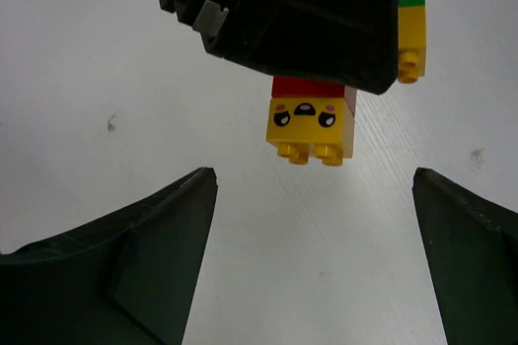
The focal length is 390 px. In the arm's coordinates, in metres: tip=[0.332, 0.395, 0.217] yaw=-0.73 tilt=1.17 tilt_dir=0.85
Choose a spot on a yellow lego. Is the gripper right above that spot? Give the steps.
Yellow lego: pixel (308, 127)
Spot straight below the gripper: (322, 216)
Error right in the picture ≈ -0.002 m
Error up in the picture ≈ 0.020 m
Picture right, in the arm's axes = (cos(yaw), sin(yaw)) = (cos(-0.73), sin(-0.73)) = (0.745, -0.667)
Picture up, in the arm's axes = (-sin(yaw), cos(yaw)) = (0.667, 0.745)
Move = error right × picture right + error up × picture up = -0.002 × (0.745, -0.667) + 0.020 × (0.667, 0.745) = (0.012, 0.016) m
New position = tip + move = (0.332, 0.395) + (0.012, 0.016) = (0.344, 0.411) m
Distance to move = √(0.012² + 0.016²) = 0.02000 m
Lined up (within 0.02 m)? 0.02000 ≥ 0.02, so no
